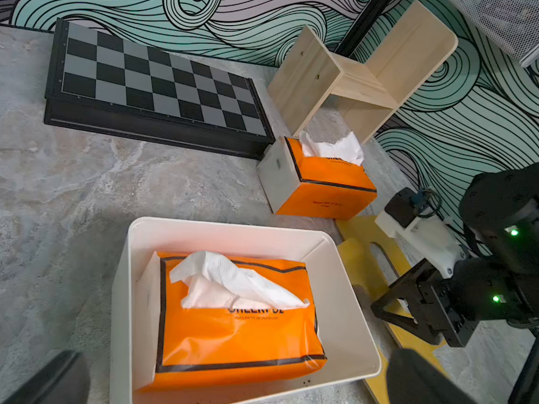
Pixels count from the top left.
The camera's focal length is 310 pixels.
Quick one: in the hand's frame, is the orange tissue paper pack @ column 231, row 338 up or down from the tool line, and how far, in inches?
down by 5.0
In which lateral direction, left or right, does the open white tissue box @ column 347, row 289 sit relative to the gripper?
right
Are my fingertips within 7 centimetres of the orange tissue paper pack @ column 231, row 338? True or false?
false
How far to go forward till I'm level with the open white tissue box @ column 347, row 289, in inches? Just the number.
7.2
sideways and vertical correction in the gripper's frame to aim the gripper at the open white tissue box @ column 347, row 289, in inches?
right by 4.5; down by 5.8
